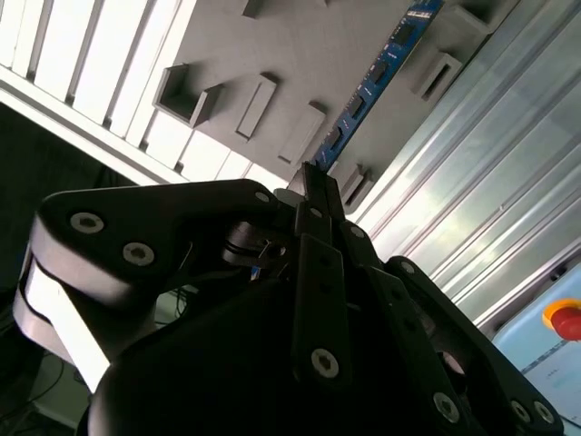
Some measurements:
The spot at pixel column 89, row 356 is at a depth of 7 cm.
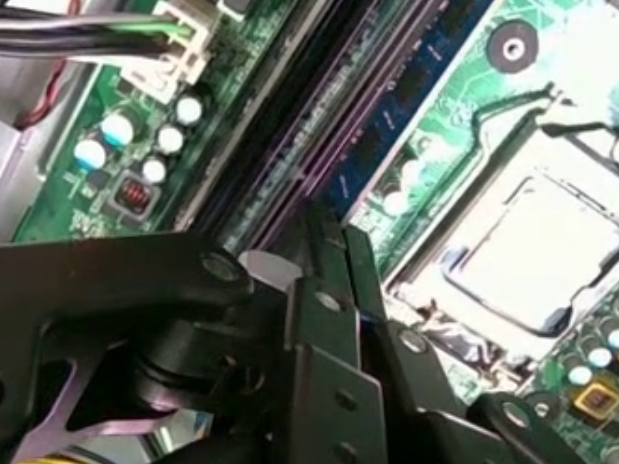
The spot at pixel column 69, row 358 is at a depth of 9 cm.
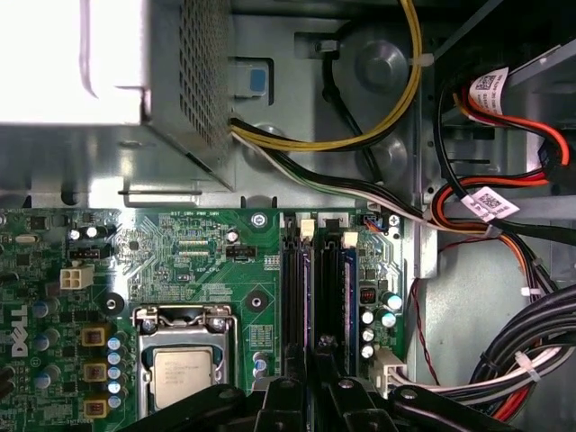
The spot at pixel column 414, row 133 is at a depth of 20 cm.
